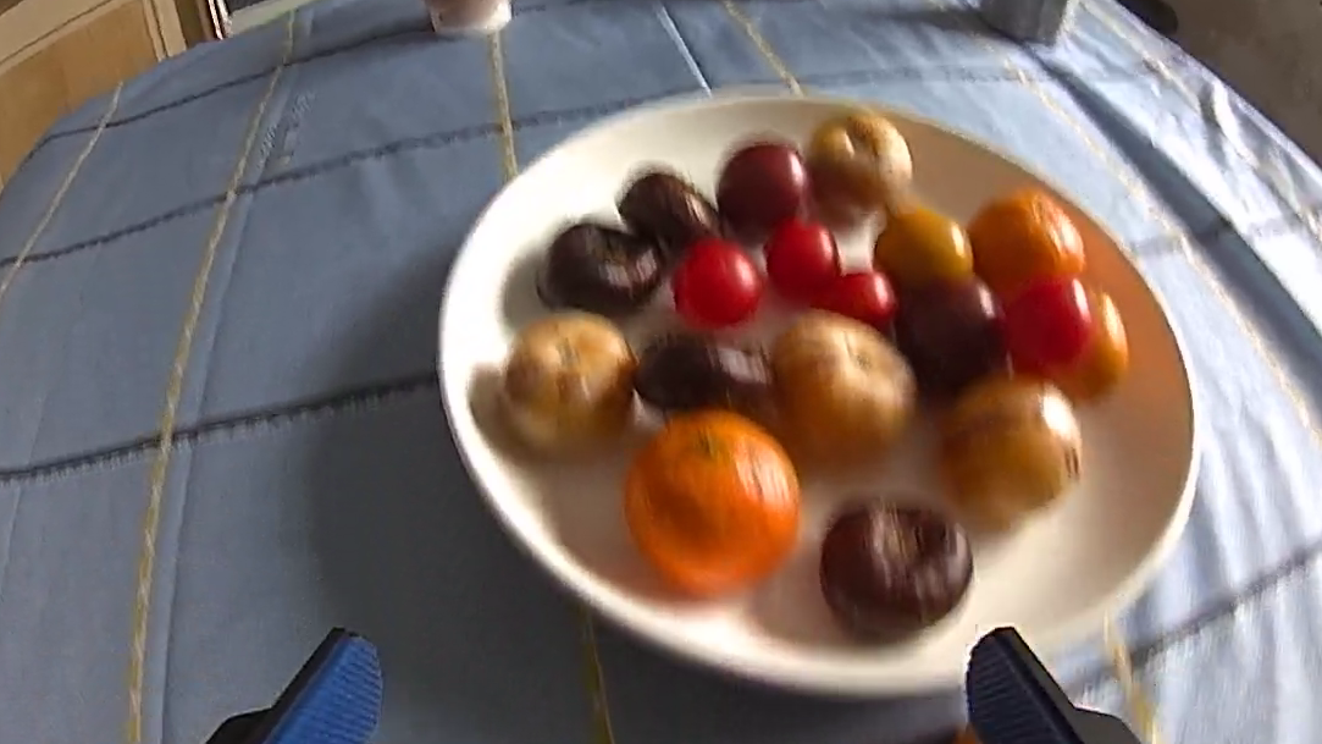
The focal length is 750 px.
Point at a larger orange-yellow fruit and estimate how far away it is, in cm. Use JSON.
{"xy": [713, 490], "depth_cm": 18.1}
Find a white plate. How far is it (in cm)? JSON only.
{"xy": [1079, 562], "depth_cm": 19.8}
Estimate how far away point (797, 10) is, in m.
0.441
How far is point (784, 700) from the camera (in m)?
0.197
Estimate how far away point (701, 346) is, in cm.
19.9
